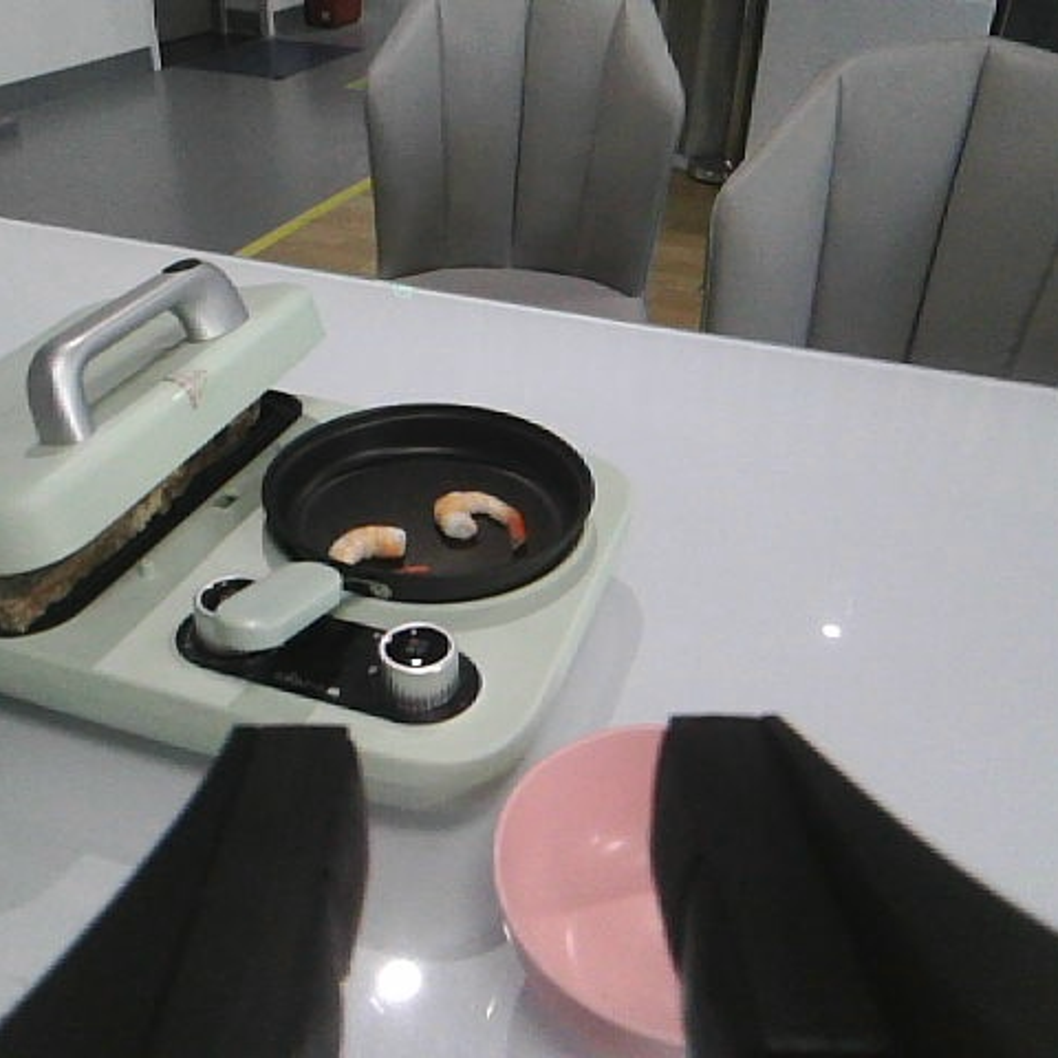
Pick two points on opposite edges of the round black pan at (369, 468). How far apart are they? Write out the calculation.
Physical size: about 15.8 cm
Edges: (265, 502), (591, 502)
Apparent size = 591 - 265 = 326 px
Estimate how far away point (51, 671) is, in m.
0.451
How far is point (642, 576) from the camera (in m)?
0.605
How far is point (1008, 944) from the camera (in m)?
0.070
